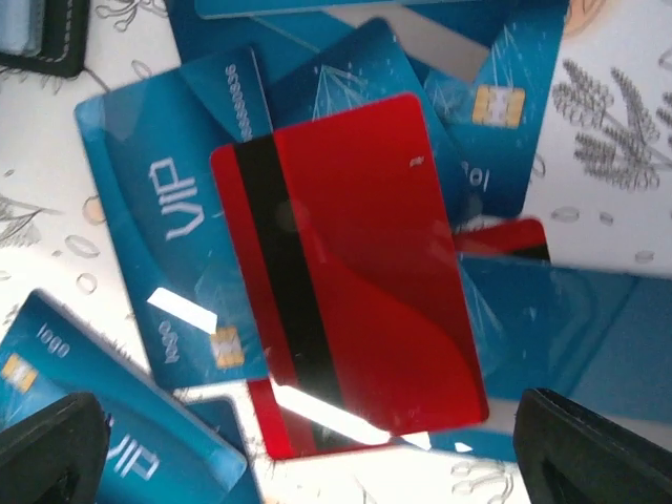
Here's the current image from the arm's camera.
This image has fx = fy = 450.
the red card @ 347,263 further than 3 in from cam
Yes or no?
Yes.
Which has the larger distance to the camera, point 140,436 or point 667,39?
Point 140,436 is the more distant one.
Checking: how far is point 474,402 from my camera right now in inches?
Roughly 4.7 in.
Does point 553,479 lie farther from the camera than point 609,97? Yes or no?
No.
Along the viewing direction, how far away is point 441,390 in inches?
Estimated at 4.7 in.
